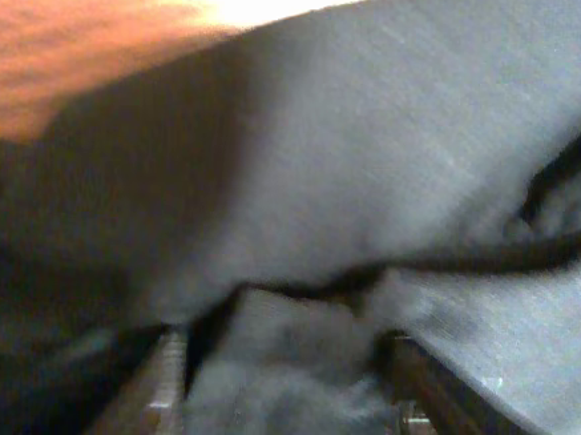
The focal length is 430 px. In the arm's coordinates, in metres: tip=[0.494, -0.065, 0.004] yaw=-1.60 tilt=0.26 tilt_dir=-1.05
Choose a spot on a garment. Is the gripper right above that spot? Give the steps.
Garment: at (443, 123)
Spot straight below the gripper: (283, 343)
Offset right in the picture ≈ 0.037 m
Offset up in the picture ≈ 0.047 m
Picture right, in the arm's axes = (cos(yaw), sin(yaw)) = (cos(-1.60), sin(-1.60)) = (-0.029, -1.000)
Picture up, in the arm's axes = (-sin(yaw), cos(yaw)) = (1.000, -0.029)
Move = offset right × picture right + offset up × picture up = 0.037 × (-0.029, -1.000) + 0.047 × (1.000, -0.029) = (0.046, -0.038) m
Target = tip + move = (0.494, -0.065) + (0.046, -0.038) = (0.540, -0.103) m
Length of the move = √(0.046² + (-0.038)²) = 0.060 m
Lined up (within 0.02 m)? 0.060 ≥ 0.02, so no
